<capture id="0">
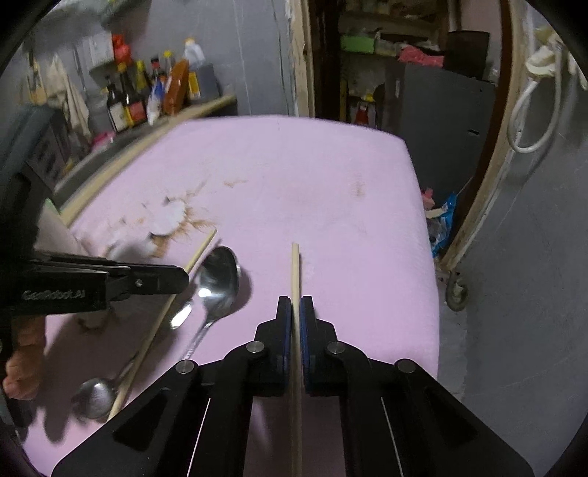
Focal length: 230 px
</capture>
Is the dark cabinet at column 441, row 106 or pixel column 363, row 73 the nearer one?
The dark cabinet at column 441, row 106
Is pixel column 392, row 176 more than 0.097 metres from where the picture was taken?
Yes
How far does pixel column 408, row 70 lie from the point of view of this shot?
0.623 metres
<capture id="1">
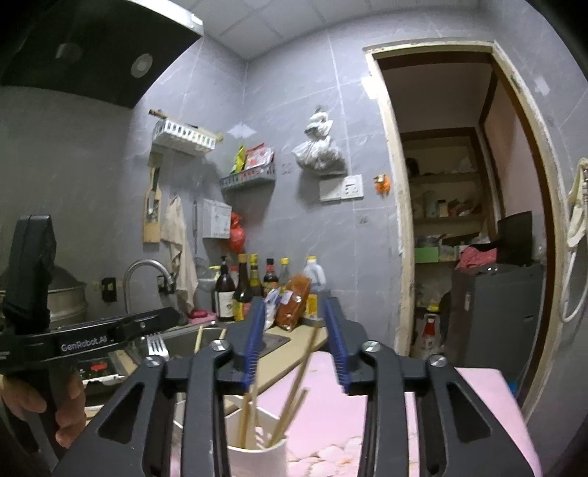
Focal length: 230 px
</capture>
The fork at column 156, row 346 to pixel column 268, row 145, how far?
0.985 metres
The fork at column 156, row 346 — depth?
0.238 metres
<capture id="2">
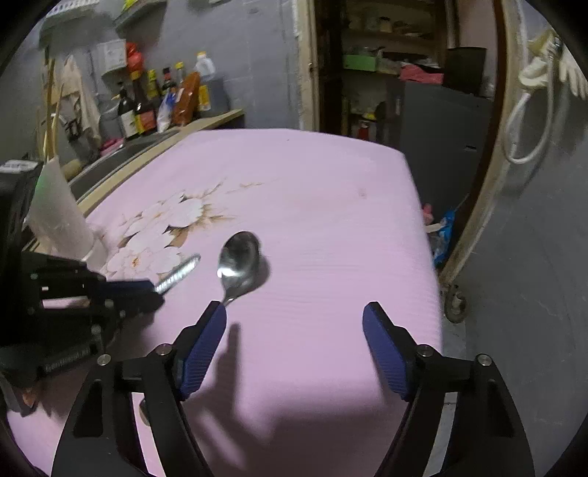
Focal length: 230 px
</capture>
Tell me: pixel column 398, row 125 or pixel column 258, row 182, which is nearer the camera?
Pixel column 258, row 182
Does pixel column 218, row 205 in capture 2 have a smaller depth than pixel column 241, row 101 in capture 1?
Yes
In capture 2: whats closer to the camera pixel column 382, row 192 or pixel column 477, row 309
Pixel column 382, row 192
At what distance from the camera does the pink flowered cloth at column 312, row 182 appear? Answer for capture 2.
0.253 metres
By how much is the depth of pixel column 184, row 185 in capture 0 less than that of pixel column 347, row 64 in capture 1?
0.546 metres
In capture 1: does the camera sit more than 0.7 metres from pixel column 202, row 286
Yes
